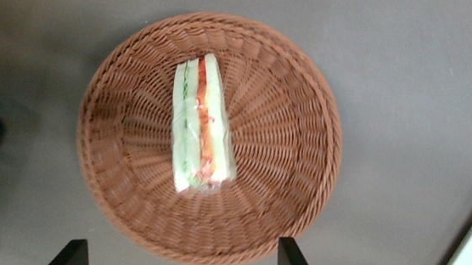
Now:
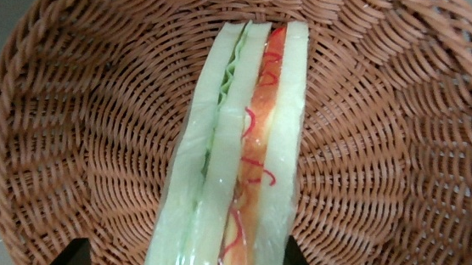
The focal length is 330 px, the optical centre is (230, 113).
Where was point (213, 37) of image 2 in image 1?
[174, 73]
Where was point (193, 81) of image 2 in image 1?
[172, 97]
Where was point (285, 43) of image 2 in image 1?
[205, 65]
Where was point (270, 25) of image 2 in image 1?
[198, 59]
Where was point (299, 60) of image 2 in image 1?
[213, 71]
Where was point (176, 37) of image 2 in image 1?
[157, 79]
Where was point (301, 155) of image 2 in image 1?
[238, 116]
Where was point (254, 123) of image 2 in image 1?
[200, 101]
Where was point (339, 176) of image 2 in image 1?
[259, 120]
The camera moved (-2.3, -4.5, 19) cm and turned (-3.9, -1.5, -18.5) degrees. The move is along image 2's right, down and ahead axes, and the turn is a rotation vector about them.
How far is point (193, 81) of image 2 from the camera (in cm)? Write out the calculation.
Same point in image 1: (172, 97)
Lens distortion: small
Corrected for the turn = (172, 97) rotated by (3.9, 1.5, 18.5) degrees = (192, 59)
Shift in y = 59 − 81 = -22 px
Pixels from centre = 59 − 113 = -54 px
Depth = (focal length × move down − pixels from centre × move ahead) / shift = (330 × (-4.5) − (-54) × 19) / (-22) = (-1485 − (-1026)) / (-22) = -459 / (-22) = 20.9 cm
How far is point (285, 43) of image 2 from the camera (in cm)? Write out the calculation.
Same point in image 1: (205, 65)
Lens distortion: small
Corrected for the turn = (205, 65) rotated by (3.9, 1.5, 18.5) degrees = (234, 38)
Shift in x = 234 − 285 = -51 px
Pixels from centre = 234 − 230 = 4 px
Depth = (focal length × move right − pixels from centre × move ahead) / shift = (330 × (-2.3) − 4 × 19) / (-51) = (-759 − 76) / (-51) = -835 / (-51) = 16.4 cm
